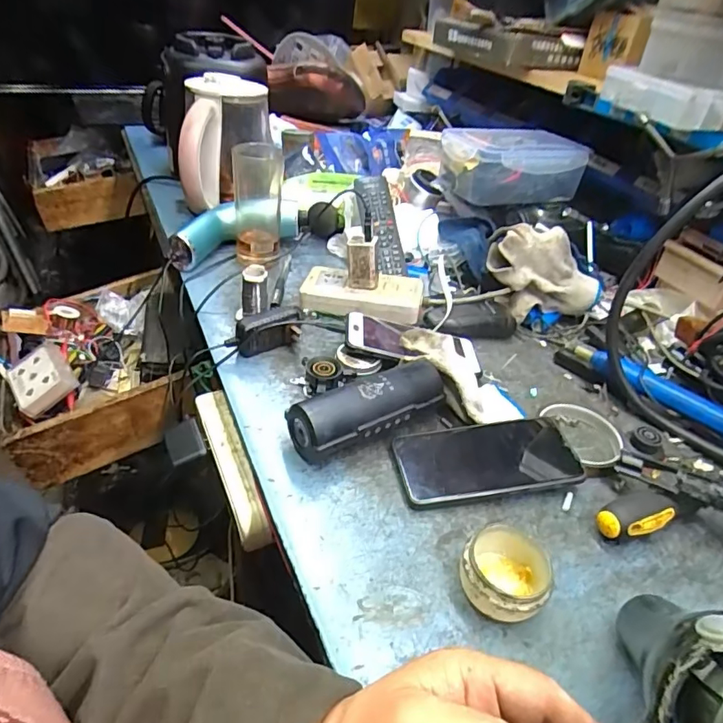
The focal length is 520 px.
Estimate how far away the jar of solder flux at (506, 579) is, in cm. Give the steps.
Edge pixels: (507, 525), (507, 623)
Physical size ~ 7.1 cm
Apparent size = 623 - 525 = 98 px
Distance from the camera = focal length * physical size / apparent size = 520 * 7.1 / 98 = 37.7 cm
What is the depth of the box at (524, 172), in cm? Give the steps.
Edge pixels: (441, 165), (586, 167)
Physical size ~ 21.9 cm
Apparent size = sqrt((586 - 441)**2 + (167 - 165)**2) = 145 px
Distance from the camera = focal length * physical size / apparent size = 520 * 21.9 / 145 = 78.5 cm
